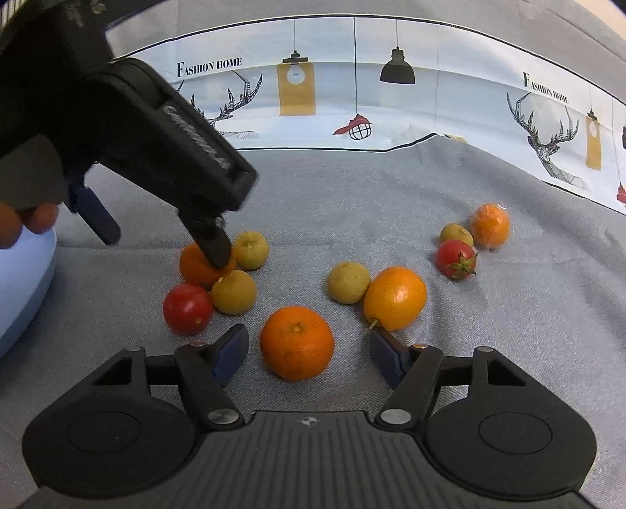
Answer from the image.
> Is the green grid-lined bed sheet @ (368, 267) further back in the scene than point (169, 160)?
I can't find the green grid-lined bed sheet in this picture.
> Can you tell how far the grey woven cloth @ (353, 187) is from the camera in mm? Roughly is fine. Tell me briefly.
The camera is 270 mm from the grey woven cloth @ (353, 187).
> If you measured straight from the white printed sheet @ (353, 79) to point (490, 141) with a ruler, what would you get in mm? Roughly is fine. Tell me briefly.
I'd say 242 mm.
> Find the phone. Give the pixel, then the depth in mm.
I can't see the phone here.
